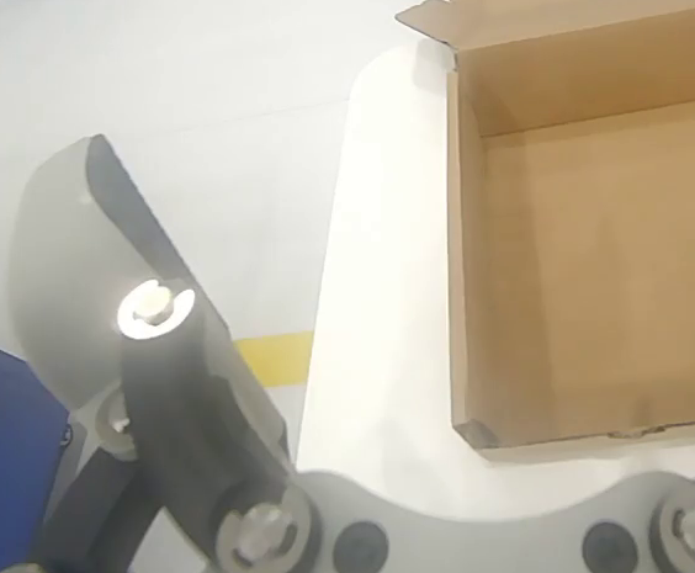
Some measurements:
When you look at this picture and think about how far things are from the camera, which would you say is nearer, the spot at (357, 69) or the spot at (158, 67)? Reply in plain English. It's the spot at (357, 69).
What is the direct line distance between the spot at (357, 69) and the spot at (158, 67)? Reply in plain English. It's about 762 millimeters.
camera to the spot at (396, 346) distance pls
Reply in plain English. 359 millimeters or so.
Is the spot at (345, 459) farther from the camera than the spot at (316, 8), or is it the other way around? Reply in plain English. The spot at (316, 8), it's more distant.
